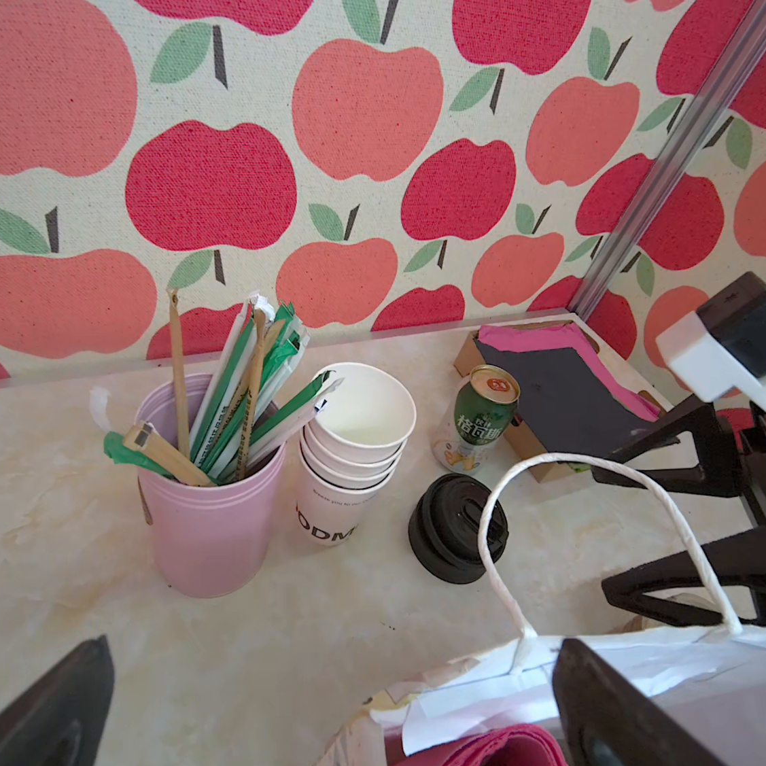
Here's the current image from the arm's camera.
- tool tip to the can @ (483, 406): 41.2 centimetres
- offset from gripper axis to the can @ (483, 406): right 16.4 centimetres, then down 13.0 centimetres
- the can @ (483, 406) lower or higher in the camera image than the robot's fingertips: higher
